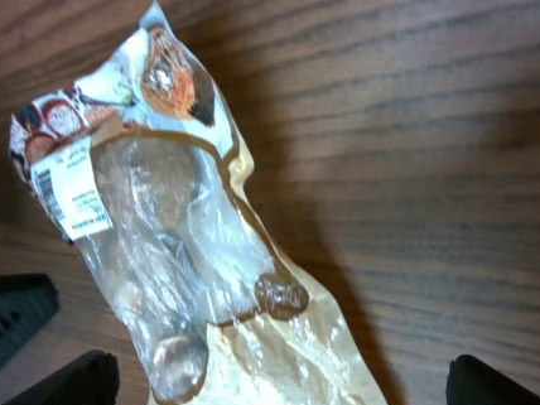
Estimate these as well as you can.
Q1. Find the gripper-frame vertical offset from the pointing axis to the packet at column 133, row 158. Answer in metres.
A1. 0.029 up

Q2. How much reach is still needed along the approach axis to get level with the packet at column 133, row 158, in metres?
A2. 0.083

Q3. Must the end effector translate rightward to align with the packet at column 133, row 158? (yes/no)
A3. No

